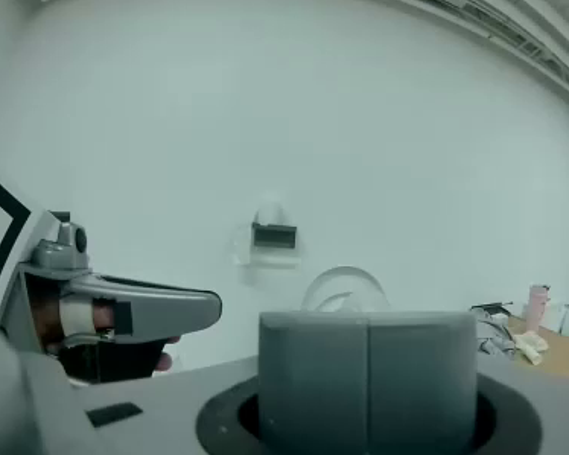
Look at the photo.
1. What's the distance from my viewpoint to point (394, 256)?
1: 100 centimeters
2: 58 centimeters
1
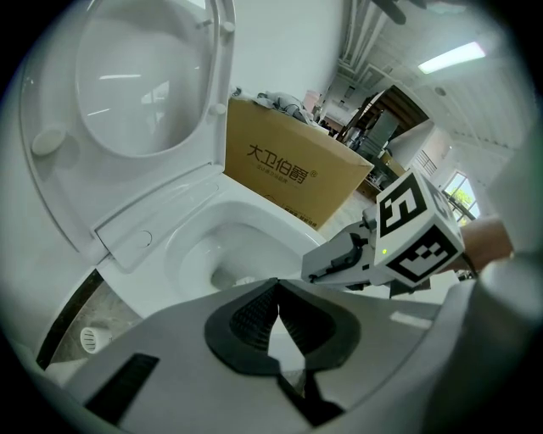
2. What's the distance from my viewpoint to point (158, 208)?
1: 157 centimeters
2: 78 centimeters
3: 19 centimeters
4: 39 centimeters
3
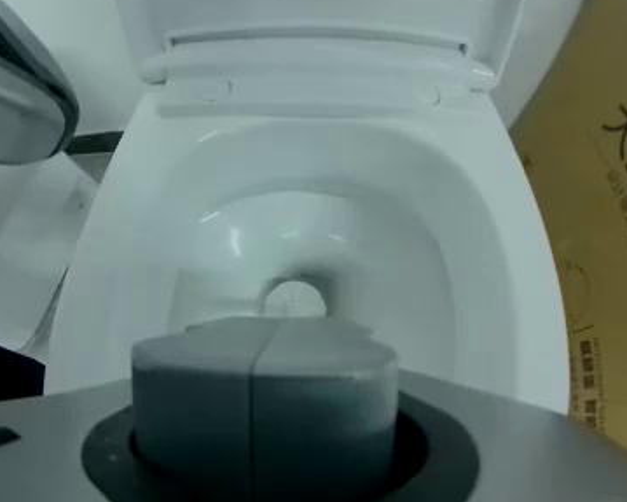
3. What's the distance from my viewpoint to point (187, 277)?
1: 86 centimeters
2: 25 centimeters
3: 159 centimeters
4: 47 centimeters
2
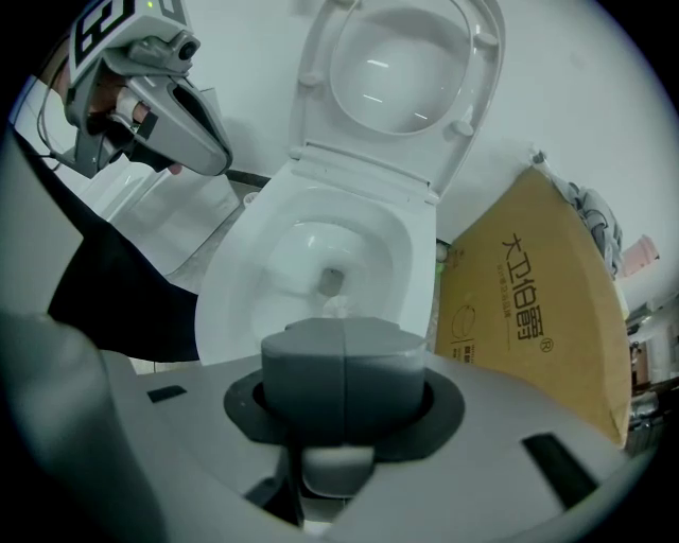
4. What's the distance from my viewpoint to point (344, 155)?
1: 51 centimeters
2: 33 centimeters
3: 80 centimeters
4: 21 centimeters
2
